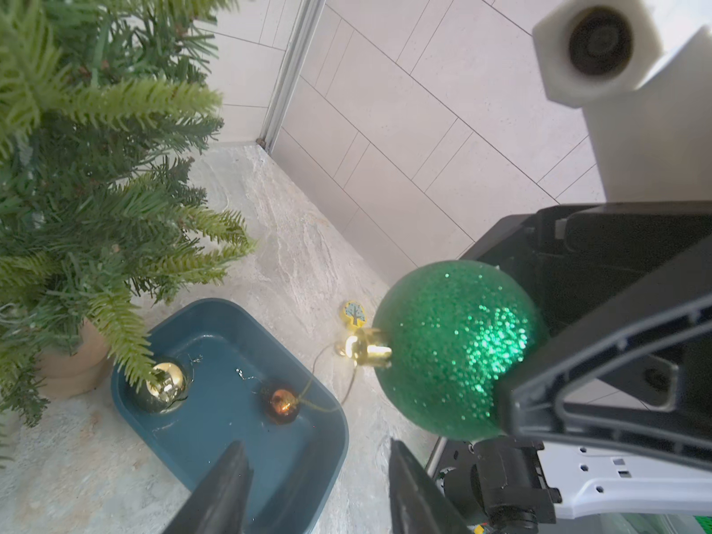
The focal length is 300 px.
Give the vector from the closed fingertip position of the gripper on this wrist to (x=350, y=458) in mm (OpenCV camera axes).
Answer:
(3, 187, 302)

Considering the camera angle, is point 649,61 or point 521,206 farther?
point 521,206

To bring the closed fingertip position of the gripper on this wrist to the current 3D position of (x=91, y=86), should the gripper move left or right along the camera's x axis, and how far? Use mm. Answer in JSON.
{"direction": "left", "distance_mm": 92}

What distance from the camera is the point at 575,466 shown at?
1.103 feet

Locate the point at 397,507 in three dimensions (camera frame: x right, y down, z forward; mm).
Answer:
(11, 60, 78)

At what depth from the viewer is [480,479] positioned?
373 millimetres

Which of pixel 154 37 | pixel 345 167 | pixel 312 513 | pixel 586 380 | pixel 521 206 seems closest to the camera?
pixel 586 380

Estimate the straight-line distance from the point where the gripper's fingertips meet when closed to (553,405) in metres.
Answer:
0.070

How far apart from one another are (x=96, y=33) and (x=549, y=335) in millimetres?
195

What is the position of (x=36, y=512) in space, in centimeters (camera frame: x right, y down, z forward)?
(-26.8, 19.3, 20.8)

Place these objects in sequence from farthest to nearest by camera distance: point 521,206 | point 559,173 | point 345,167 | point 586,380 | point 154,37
point 345,167 → point 521,206 → point 559,173 → point 154,37 → point 586,380

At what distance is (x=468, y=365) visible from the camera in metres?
0.095

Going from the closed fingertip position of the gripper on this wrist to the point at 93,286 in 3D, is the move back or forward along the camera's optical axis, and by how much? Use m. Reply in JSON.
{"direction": "forward", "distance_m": 0.041}

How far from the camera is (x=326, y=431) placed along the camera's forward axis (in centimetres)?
36.8

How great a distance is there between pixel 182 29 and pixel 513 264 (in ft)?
0.597

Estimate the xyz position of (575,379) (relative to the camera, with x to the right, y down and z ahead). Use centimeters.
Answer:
(6.1, 3.0, 9.2)

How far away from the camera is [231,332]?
1.241 feet

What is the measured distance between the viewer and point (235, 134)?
27.58 inches

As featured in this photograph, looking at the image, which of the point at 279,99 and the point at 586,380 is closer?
the point at 586,380

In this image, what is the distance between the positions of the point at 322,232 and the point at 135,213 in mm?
511

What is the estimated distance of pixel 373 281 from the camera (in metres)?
0.651

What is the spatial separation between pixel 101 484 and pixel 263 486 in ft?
0.515

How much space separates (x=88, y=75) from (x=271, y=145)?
71.7 cm

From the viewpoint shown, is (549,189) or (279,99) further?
(279,99)

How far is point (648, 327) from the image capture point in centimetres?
8.9

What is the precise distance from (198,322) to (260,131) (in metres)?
0.560

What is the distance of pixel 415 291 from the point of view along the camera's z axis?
0.106 meters
